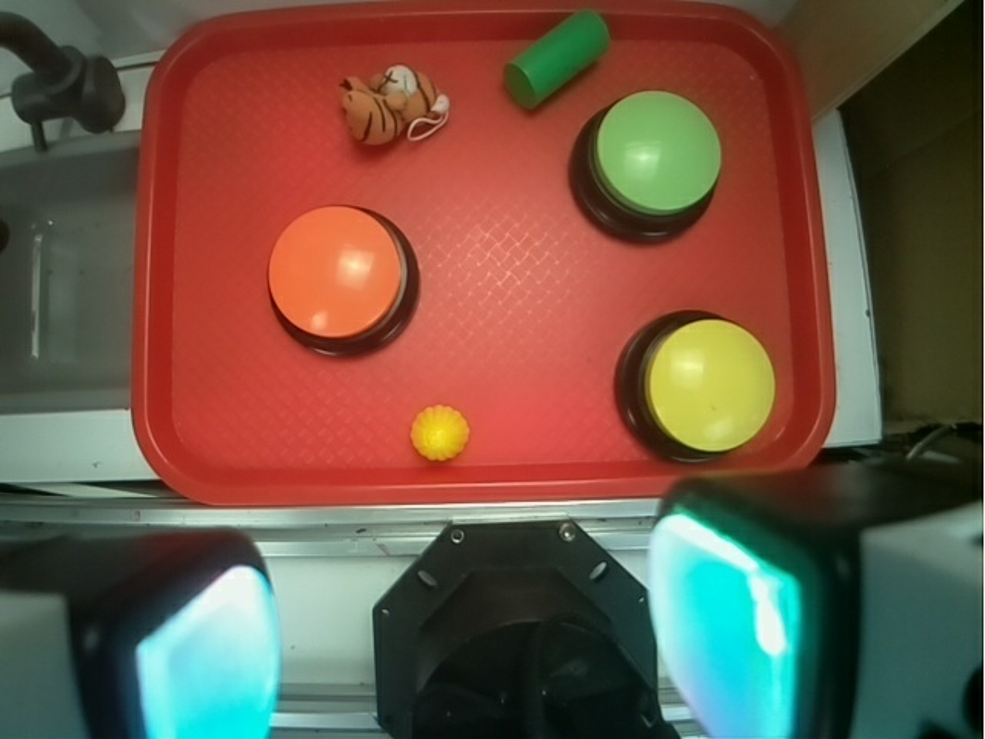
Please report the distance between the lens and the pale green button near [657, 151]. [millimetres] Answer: Its depth is about 274 mm.
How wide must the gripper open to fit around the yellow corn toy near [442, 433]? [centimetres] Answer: Something like 3.3 cm.
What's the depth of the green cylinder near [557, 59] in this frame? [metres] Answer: Approximately 0.287 m.
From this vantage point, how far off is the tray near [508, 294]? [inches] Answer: Its depth is about 11.9 in.
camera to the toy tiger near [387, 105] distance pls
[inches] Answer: 11.2 in or so.
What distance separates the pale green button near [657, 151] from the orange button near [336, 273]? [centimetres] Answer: It's about 18.8 cm.
